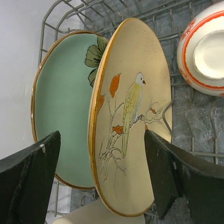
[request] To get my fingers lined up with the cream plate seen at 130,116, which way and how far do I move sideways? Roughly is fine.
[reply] 30 millimetres to the right.
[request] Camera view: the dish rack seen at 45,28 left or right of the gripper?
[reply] Left.
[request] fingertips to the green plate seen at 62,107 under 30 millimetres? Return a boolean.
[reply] False
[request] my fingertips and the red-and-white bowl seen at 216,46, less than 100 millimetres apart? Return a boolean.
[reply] False
